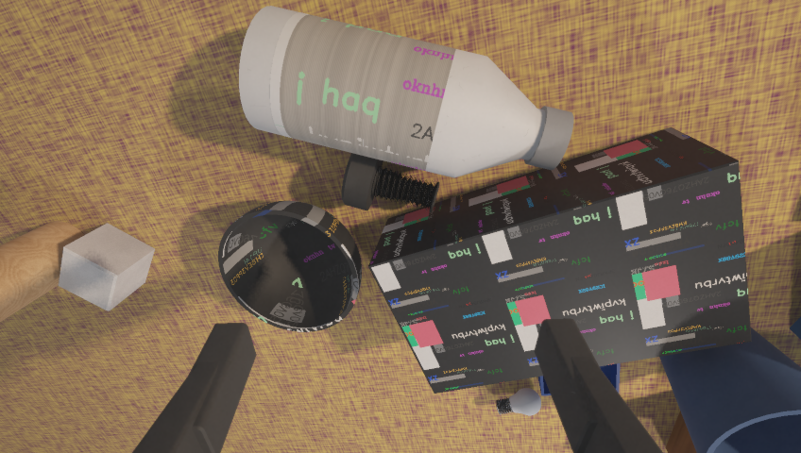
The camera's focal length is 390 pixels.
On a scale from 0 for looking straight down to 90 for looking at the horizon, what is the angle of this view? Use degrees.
28
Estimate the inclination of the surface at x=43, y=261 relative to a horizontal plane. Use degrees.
90
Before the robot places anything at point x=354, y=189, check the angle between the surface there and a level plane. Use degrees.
1
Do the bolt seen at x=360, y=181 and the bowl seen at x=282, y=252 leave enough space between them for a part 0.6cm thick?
yep
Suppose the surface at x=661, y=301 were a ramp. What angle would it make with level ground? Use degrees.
0
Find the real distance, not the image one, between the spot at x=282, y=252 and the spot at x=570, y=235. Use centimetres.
19.8
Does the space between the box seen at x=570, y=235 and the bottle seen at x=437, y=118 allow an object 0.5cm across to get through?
yep
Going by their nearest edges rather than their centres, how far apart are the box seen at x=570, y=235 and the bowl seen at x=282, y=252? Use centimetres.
1.5
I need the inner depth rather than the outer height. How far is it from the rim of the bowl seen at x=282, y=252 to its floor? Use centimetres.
4.4
